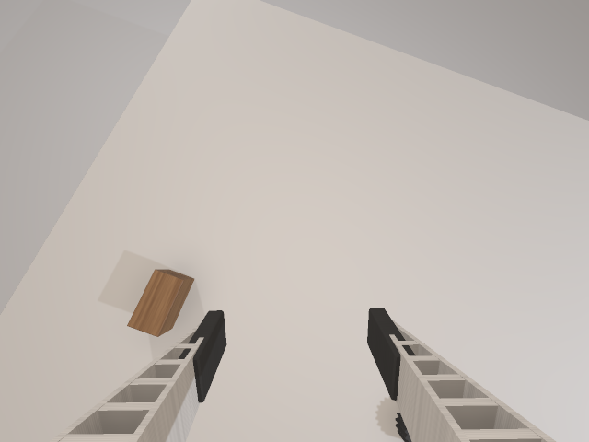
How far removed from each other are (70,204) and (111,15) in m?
1.398

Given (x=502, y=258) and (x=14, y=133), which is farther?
(x=14, y=133)

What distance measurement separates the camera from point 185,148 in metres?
0.276

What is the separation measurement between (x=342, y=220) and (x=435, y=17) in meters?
1.653

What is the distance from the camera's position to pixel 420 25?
1214 millimetres

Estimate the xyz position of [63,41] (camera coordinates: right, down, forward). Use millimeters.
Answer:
(-1044, -810, 1008)

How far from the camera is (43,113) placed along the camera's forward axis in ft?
3.056

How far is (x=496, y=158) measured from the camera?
1.026 ft

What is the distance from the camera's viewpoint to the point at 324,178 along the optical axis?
0.284 metres

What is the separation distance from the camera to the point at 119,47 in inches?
40.43

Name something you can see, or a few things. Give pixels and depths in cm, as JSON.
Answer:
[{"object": "block", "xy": [161, 302], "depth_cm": 21.0}]

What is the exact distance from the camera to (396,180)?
0.959 ft

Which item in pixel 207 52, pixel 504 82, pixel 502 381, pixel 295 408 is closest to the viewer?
pixel 295 408

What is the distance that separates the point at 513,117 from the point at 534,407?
0.375 metres

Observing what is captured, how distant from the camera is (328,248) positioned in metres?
0.266

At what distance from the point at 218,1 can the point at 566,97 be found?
1.832m

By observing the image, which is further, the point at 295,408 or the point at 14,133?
the point at 14,133

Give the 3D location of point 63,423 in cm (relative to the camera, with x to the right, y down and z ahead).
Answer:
(-21.7, 19.0, 21.0)
